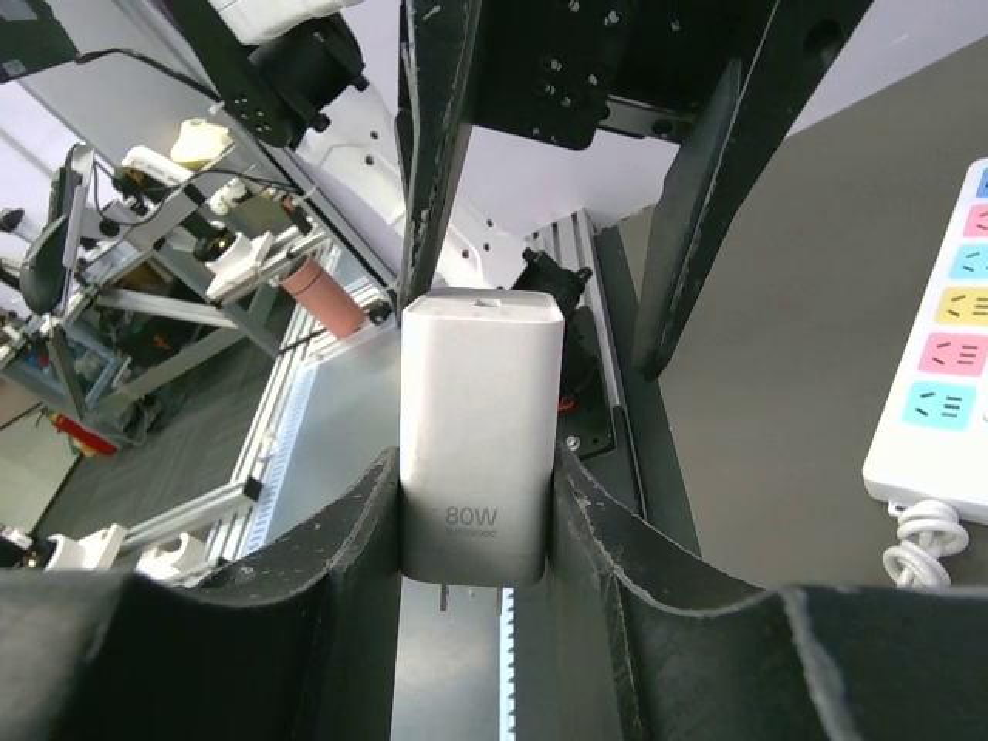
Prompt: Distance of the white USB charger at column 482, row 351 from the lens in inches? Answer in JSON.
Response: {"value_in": 4.4}

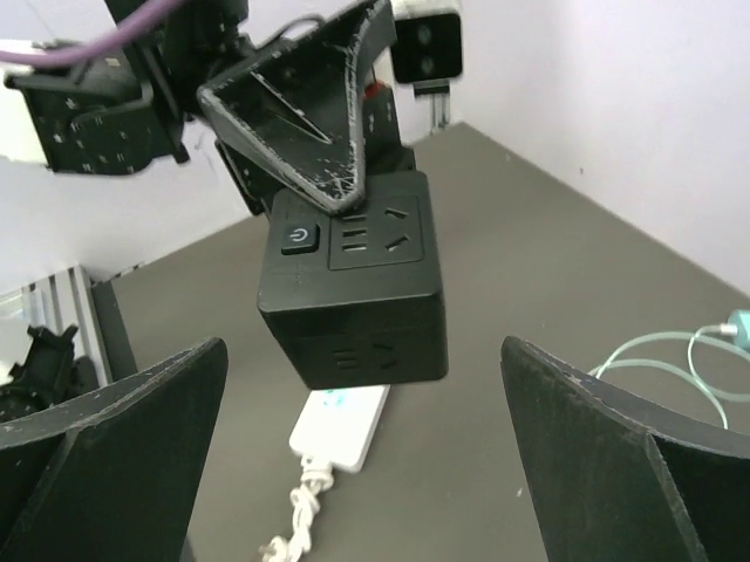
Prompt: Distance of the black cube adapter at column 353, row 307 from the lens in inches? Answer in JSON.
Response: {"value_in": 5.6}

